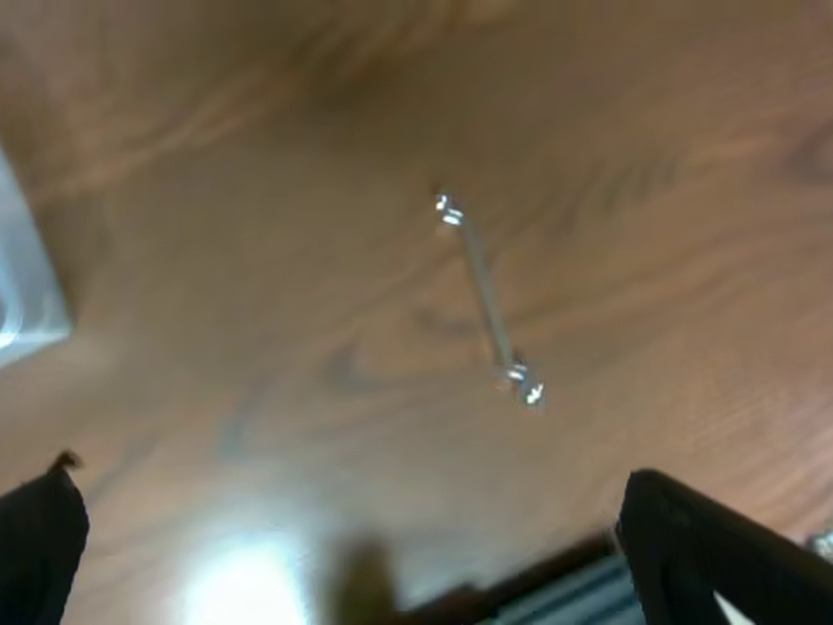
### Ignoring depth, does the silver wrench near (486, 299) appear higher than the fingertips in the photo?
yes

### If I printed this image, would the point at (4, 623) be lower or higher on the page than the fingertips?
lower

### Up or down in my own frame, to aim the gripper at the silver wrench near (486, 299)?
down

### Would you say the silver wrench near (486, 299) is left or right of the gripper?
right

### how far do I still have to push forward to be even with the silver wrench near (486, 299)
11.9 inches

